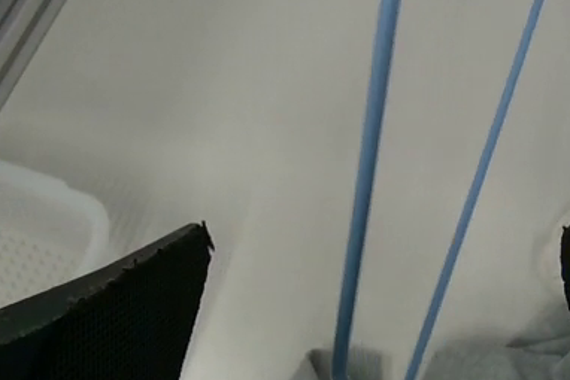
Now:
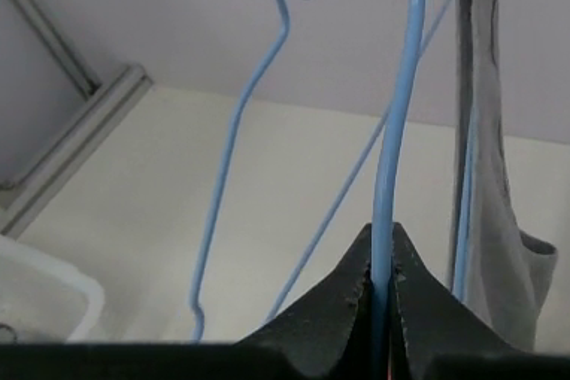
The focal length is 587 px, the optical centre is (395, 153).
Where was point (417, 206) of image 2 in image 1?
[470, 64]
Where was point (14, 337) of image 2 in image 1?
[9, 262]
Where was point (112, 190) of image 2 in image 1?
[87, 70]
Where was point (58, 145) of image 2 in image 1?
[7, 19]
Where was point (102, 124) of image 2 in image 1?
out of view
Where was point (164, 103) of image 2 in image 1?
out of view
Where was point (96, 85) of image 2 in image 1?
out of view
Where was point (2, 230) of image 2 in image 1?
out of view
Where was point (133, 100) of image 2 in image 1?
out of view
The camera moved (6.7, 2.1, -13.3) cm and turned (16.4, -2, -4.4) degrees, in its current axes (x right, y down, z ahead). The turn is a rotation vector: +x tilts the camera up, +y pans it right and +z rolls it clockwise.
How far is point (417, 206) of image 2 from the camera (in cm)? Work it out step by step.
In image 1: (470, 64)
Lens distortion: small
Corrected for the turn = (470, 64) rotated by (-16.4, 2, 4.4) degrees = (491, 240)
Parallax in x = 491 - 417 = 74 px
Pixels from centre = 491 - 395 = 96 px
Depth = (focal length * move right - pixels from centre * move ahead) / parallax = (587 * 6.7 - 96 * (-13.3)) / 74 = (3932.9 - (-1276.8)) / 74 = 5209.7 / 74 = 70.4 cm
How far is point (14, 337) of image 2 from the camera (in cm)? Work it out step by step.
In image 1: (9, 262)
Lens distortion: too large to triangulate
Depth: about 62.7 cm
